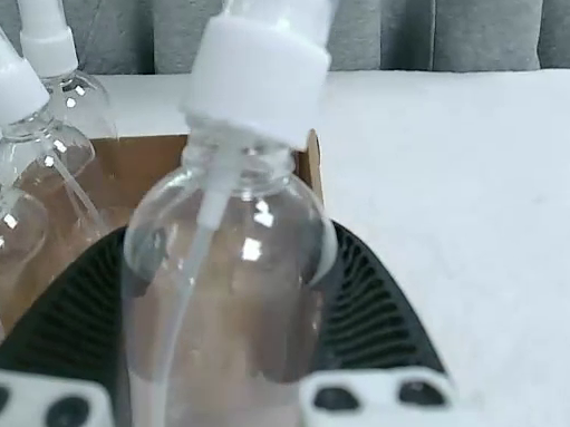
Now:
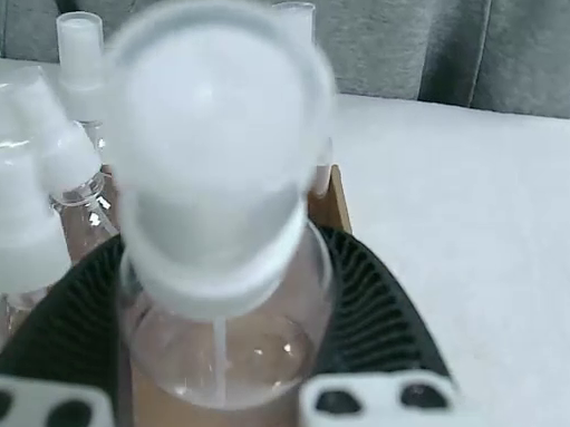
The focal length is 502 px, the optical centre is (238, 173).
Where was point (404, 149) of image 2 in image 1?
[371, 117]
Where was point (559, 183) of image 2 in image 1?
[523, 130]
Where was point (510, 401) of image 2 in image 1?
[491, 315]
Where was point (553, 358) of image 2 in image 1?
[531, 274]
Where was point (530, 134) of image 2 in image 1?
[491, 93]
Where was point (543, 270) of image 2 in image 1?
[514, 202]
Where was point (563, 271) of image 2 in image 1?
[534, 201]
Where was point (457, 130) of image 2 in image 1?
[421, 97]
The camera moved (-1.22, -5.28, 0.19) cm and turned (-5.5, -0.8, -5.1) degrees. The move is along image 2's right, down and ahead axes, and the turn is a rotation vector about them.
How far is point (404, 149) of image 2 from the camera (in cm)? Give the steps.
In image 1: (371, 117)
Lens distortion: small
Corrected for the turn = (371, 117) rotated by (5.5, 0.8, 5.1) degrees = (387, 80)
Shift in y = 80 − 149 = -69 px
Pixels from centre = 80 − 173 = -93 px
Depth = (focal length × move down − pixels from centre × move ahead) ÷ shift = (502 × (-5.28) − (-93) × 0.19) ÷ (-69) = (-2650.56 − (-17.67)) ÷ (-69) = -2632.89 ÷ (-69) = 38.2 cm
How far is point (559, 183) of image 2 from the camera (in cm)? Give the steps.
In image 1: (523, 130)
Lens distortion: small
Corrected for the turn = (523, 130) rotated by (5.5, 0.8, 5.1) degrees = (540, 107)
Shift in y = 107 − 183 = -76 px
Pixels from centre = 107 − 173 = -66 px
Depth = (focal length × move down − pixels from centre × move ahead) ÷ shift = (502 × (-5.28) − (-66) × 0.19) ÷ (-76) = (-2650.56 − (-12.54)) ÷ (-76) = -2638.02 ÷ (-76) = 34.7 cm
